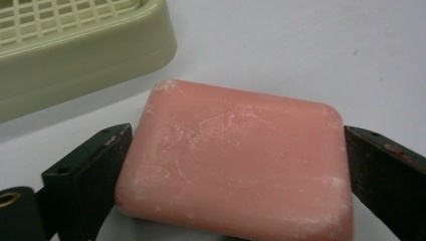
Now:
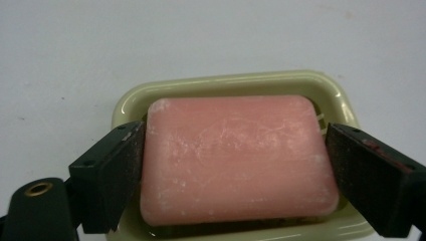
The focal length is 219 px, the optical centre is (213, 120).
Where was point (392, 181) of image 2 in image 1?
on the gripper
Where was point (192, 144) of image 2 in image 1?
moved
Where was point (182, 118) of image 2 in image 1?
moved
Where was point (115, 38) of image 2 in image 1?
out of view
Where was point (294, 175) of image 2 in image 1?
moved
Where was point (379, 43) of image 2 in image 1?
out of view
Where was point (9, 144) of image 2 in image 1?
out of view
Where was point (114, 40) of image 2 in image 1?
out of view
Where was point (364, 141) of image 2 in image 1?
on the gripper
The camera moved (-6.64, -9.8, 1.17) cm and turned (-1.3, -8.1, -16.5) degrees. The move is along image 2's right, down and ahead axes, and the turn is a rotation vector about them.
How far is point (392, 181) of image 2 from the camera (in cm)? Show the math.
In image 1: it moves with the camera, so can't triangulate
Depth by eye ~ 6.2 cm
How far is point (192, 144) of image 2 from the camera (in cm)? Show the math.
In image 1: it moved, so can't triangulate
Depth by eye ~ 8.8 cm
